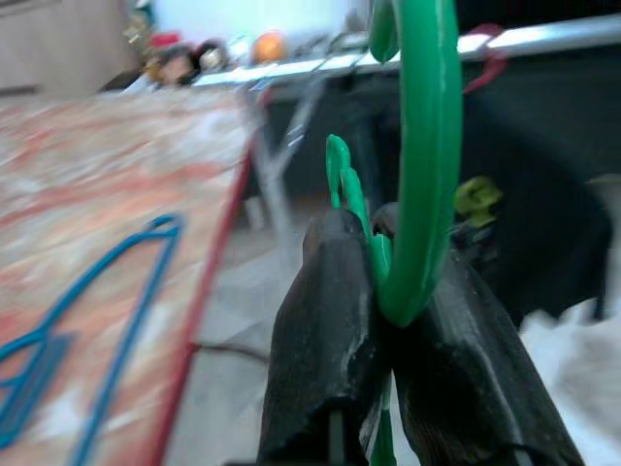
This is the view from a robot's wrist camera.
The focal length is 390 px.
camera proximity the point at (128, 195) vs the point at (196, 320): The point at (196, 320)
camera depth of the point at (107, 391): 25.7 centimetres
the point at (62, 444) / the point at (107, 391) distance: 3.5 centimetres
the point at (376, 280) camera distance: 6.3 centimetres
